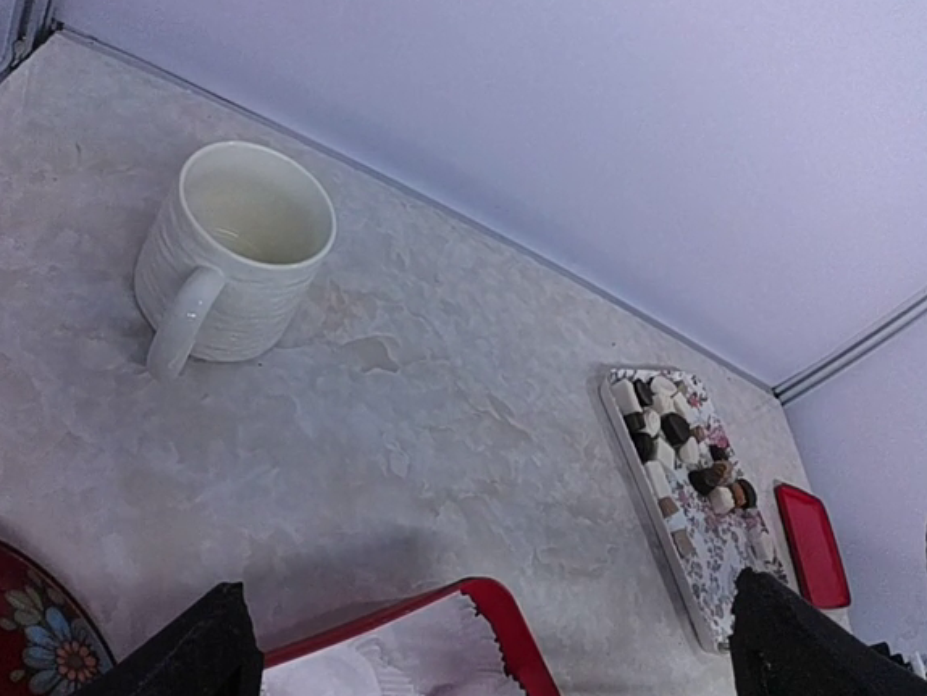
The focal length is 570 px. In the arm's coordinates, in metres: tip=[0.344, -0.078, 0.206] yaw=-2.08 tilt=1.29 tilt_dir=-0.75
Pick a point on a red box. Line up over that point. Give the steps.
Red box: at (488, 595)
Spot straight below the gripper: (223, 683)
Offset right in the image: about 0.117 m
Offset up in the image: about 0.062 m
Image right, in the arm's axes = (cos(yaw), sin(yaw)) = (cos(-2.08), sin(-2.08)) = (-0.487, -0.873)
Image up, in the arm's axes = (-sin(yaw), cos(yaw)) = (0.873, -0.487)
Move = offset right * image right + offset up * image up = 0.117 * (-0.487, -0.873) + 0.062 * (0.873, -0.487) = (-0.003, -0.132) m
New position = tip + move = (0.344, -0.078) + (-0.003, -0.132) = (0.341, -0.210) m
Distance to move = sqrt((-0.003)^2 + (-0.132)^2) = 0.132 m
Already lined up (within 0.02 m)? 0.132 >= 0.02, so no
